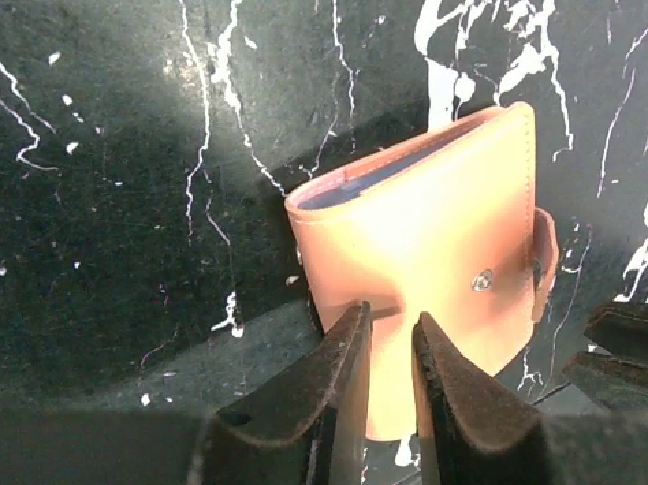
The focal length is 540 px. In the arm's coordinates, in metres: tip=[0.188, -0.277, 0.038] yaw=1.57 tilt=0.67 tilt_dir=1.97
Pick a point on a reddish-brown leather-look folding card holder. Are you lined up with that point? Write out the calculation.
Reddish-brown leather-look folding card holder: pixel (428, 224)
Where the gripper would land if it went straight down: (387, 318)
Error right in the picture: about 0.012 m
Error up in the picture: about 0.027 m
Picture right, in the arm's axes = (cos(yaw), sin(yaw)) = (cos(1.57), sin(1.57)) = (0.001, 1.000)
Picture up, in the arm's axes = (-sin(yaw), cos(yaw)) = (-1.000, 0.001)
Move = error right * picture right + error up * picture up = 0.012 * (0.001, 1.000) + 0.027 * (-1.000, 0.001) = (-0.027, 0.012) m
Target = tip + move = (0.188, -0.277) + (-0.027, 0.012) = (0.161, -0.265) m
Length of the move = sqrt((-0.027)^2 + 0.012^2) = 0.030 m
Lined up (within 0.02 m)? 0.030 >= 0.02, so no
